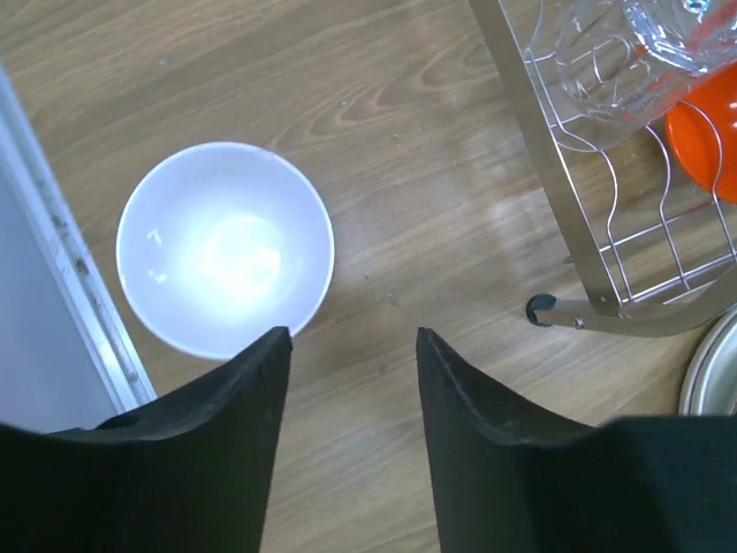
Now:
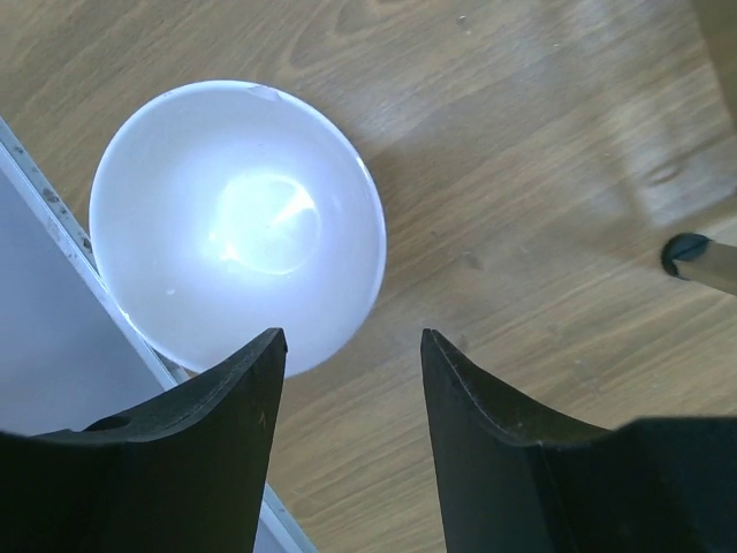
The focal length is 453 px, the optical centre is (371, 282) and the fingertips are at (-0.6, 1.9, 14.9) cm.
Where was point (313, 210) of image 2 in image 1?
[278, 250]
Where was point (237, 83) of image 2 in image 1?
[247, 146]
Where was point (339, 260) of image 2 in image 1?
[293, 286]
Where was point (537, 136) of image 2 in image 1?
[442, 217]
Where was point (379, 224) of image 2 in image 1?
[330, 262]
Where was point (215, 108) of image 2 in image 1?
[228, 161]
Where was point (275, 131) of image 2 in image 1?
[264, 185]
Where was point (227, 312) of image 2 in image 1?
[202, 318]
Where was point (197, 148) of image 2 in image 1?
[205, 188]
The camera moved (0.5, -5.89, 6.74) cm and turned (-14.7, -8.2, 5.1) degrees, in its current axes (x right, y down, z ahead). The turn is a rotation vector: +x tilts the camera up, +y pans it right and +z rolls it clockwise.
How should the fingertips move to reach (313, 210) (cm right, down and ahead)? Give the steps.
Same point in image 1: (278, 250)
Lens distortion: small
Without the rotation = (278, 250) rotated by (14.7, 8.2, -5.1) degrees = (334, 136)
Disparity in y = 136 − 210 = -74 px
Pixels from centre = 136 − 282 = -146 px
Depth = (focal length × move down − pixels from centre × move ahead) ÷ disparity = (453 × (-5.89) − (-146) × 6.74) ÷ (-74) = (-2668.17 − (-984.04)) ÷ (-74) = -1684.13 ÷ (-74) = 22.8 cm
Right of the camera = (x − centre x) × depth ÷ focal length = (313 − 371) × 22.8 ÷ 453 = -2.9 cm
Down from the camera = (y − centre y) × depth ÷ focal length = (210 − 282) × 22.8 ÷ 453 = -3.6 cm
Offset = (right, down, depth) − fingertips = (-2.9, -3.6, 22.8) − (-0.6, 1.9, 14.9) = (-2.3, -5.5, 7.9) cm
Is that point where the fingertips would close? no
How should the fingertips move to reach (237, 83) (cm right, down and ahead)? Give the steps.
Same point in image 1: (247, 146)
Lens distortion: small
Without the rotation = (247, 146) rotated by (14.7, 8.2, -5.1) degrees = (287, 23)
Disparity in y = 23 − 83 = -60 px
Pixels from centre = 23 − 282 = -259 px
Depth = (focal length × move down − pixels from centre × move ahead) ÷ disparity = (453 × (-5.89) − (-259) × 6.74) ÷ (-60) = (-2668.17 − (-1745.66)) ÷ (-60) = -922.51 ÷ (-60) = 15.4 cm
Right of the camera = (x − centre x) × depth ÷ focal length = (237 − 371) × 15.4 ÷ 453 = -4.6 cm
Down from the camera = (y − centre y) × depth ÷ focal length = (83 − 282) × 15.4 ÷ 453 = -6.8 cm
Offset = (right, down, depth) − fingertips = (-4.6, -6.8, 15.4) − (-0.6, 1.9, 14.9) = (-4.0, -8.7, 0.5) cm
Is that point where the fingertips would close? no
